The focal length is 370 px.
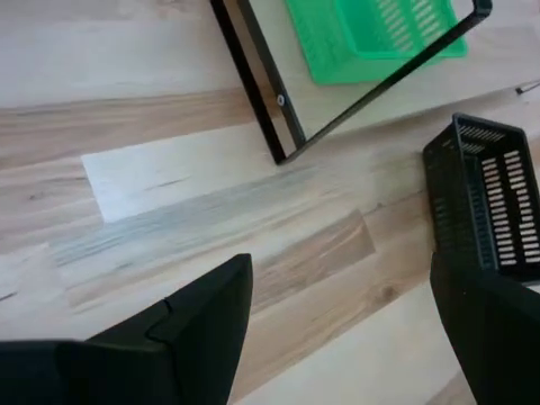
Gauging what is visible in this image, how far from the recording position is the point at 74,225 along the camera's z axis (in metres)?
0.221

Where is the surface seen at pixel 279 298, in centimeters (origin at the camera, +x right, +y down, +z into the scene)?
(0.7, 6.9, 26.1)

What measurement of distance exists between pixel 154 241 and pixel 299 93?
13.7cm

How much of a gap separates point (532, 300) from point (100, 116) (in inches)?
9.70

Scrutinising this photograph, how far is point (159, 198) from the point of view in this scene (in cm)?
24.4

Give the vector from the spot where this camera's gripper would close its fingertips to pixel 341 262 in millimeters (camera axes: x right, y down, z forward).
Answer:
(36, 28, 182)

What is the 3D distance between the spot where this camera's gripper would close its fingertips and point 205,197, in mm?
164

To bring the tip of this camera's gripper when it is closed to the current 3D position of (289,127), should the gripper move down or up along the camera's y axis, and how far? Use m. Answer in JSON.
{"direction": "up", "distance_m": 0.072}

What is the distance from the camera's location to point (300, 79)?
0.255 meters

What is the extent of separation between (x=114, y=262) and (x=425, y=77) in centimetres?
29.0

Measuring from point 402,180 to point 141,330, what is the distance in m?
0.315

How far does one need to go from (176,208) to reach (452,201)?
23.7cm

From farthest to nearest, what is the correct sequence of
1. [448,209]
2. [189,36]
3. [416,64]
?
[448,209] > [189,36] > [416,64]

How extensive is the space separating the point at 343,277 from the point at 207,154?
0.461 feet

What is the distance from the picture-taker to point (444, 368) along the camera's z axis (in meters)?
0.307

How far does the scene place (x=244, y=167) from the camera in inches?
10.78

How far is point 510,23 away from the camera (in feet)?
1.361

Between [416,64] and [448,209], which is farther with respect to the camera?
[448,209]

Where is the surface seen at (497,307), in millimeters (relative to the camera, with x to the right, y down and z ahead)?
(47, 22, 70)

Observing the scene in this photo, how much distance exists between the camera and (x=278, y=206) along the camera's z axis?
278 mm

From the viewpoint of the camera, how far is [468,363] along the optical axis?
0.081 meters

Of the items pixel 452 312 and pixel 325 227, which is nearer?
pixel 452 312

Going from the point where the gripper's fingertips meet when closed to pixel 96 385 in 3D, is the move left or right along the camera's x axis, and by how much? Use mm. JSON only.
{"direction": "left", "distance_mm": 41}

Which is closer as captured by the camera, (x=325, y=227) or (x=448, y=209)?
(x=325, y=227)

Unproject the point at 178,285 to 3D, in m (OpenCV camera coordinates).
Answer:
(-0.057, 0.052, 0.236)

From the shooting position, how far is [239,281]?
0.295 ft

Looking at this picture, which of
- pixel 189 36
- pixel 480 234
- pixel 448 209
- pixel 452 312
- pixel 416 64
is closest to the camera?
pixel 452 312
